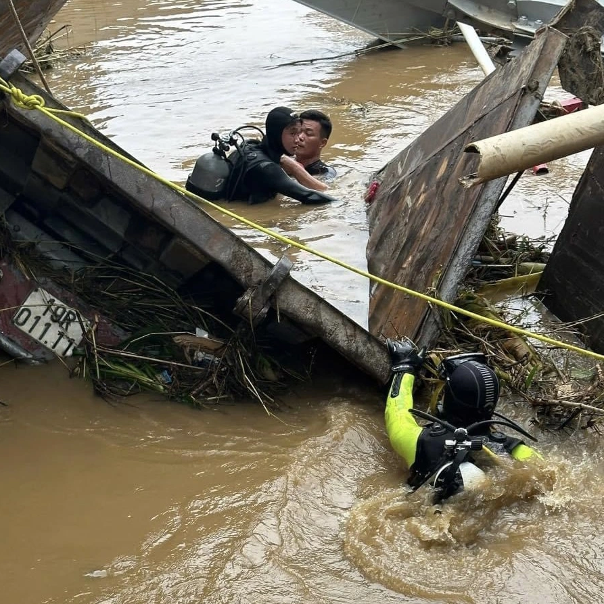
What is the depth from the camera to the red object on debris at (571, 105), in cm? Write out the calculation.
Edge pixels: (562, 108), (584, 101)
Actual size across the line of sight ≈ 18.6 cm
Size in pixels = √((584 − 562)² + (108 − 101)²) = 23 px
Focal length ≈ 840 px
Distance from the camera = focal length × actual size ÷ size in pixels = 840 × 18.6 ÷ 23 = 679.3 cm
